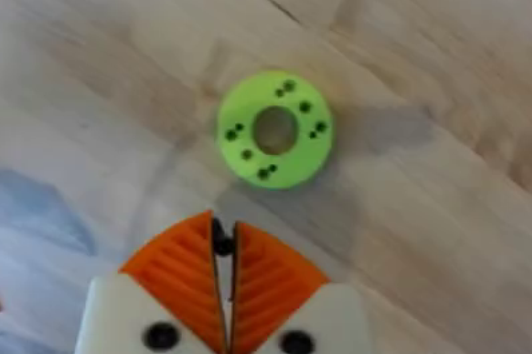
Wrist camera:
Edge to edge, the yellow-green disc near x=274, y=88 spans 8.7 cm.
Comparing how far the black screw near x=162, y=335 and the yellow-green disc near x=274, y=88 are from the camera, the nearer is the black screw.
